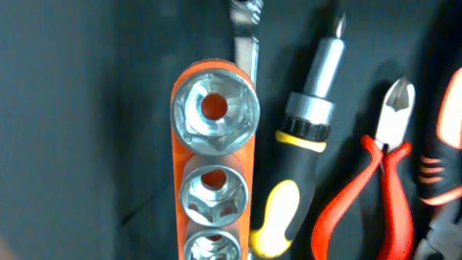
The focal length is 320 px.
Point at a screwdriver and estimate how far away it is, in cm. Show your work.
Location: (285, 187)
Endpoints: (260, 256), (345, 18)
Span in the image = √((345 − 260)² + (256 − 18)²) = 253 px
Physical span ≈ 12.5 cm
Distance = focal length × physical span ÷ span in the image = 320 × 12.5 ÷ 253 = 15.8 cm
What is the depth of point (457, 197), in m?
0.15
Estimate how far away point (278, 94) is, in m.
0.16
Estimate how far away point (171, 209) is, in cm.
20.7
